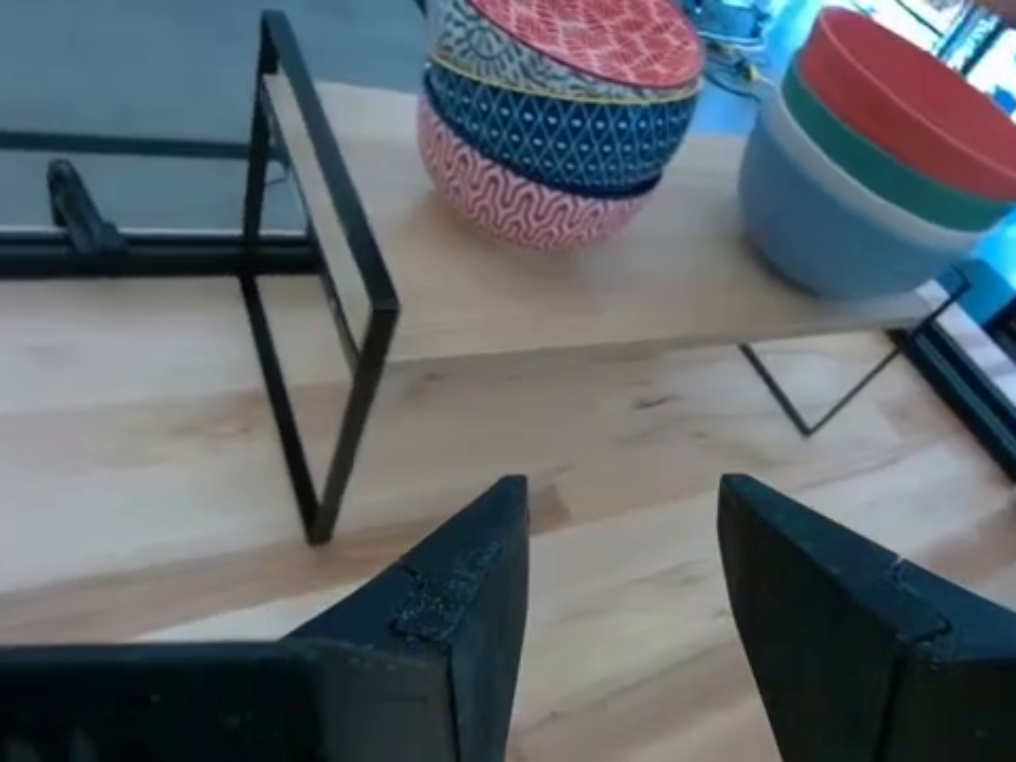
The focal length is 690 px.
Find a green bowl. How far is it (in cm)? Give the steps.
Pixel: (930, 200)
Endpoints: (786, 101), (990, 226)
Span in pixels = sqrt((990 - 786)^2 + (226 - 101)^2) = 239 px
Actual span ≈ 12.8 cm
Depth = focal length * actual span / span in pixels = 690 * 12.8 / 239 = 37.0 cm
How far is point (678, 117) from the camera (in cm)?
28.2
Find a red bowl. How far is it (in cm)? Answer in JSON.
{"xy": [934, 144], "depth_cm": 32.4}
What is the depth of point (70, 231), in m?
0.398
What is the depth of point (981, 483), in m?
0.640
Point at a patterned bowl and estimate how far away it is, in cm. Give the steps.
Pixel: (578, 144)
Endpoints: (443, 118), (676, 149)
Span in pixels = sqrt((676 - 443)^2 + (149 - 118)^2) = 235 px
Actual span ≈ 9.9 cm
Depth = focal length * actual span / span in pixels = 690 * 9.9 / 235 = 29.1 cm
